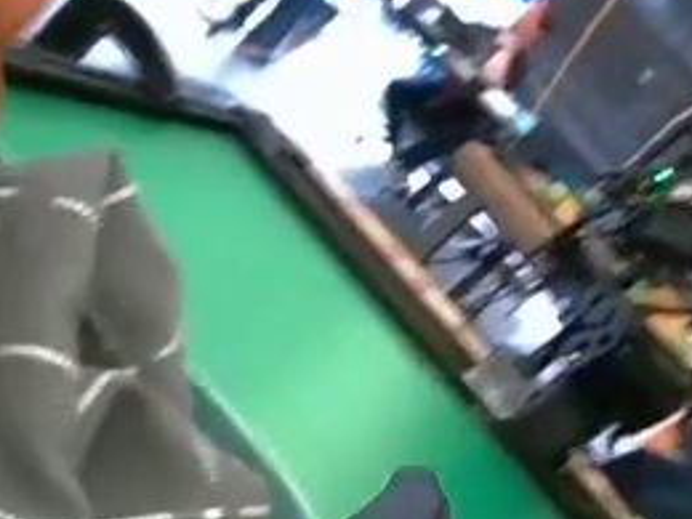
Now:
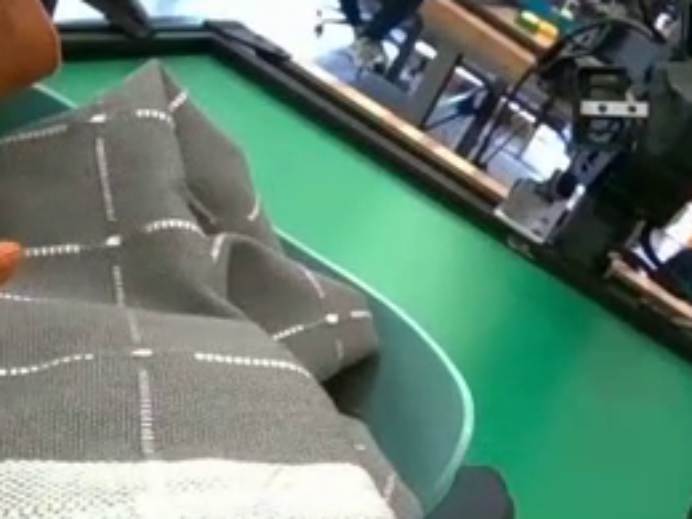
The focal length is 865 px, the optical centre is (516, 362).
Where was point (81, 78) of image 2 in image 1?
[76, 128]
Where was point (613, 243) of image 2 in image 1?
[579, 439]
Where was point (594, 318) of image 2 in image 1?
[538, 513]
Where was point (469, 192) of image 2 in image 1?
[447, 346]
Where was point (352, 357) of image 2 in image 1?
out of view
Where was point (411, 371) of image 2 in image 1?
out of view
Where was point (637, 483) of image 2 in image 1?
out of view
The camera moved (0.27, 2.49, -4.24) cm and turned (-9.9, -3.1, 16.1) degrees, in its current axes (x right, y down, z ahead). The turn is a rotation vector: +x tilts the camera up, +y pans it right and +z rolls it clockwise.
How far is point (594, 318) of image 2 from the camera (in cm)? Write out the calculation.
In image 1: (538, 513)
Lens distortion: small
With the camera's turn undone = (538, 513) rotated by (9.9, 3.1, -16.1) degrees = (604, 346)
Disparity in y = 346 − 318 = 28 px
Pixels from centre = 346 − 362 = -16 px
Depth = (focal length × move down − pixels from centre × move ahead) / disparity = (865 × 2.49 − (-16) × (-4.24)) / 28 = (2153.85 − 67.84) / 28 = 2086.01 / 28 = 74.5 cm
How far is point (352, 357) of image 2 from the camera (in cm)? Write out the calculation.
In image 1: out of view, so can't triangulate
Depth by eye ≈ 22.3 cm
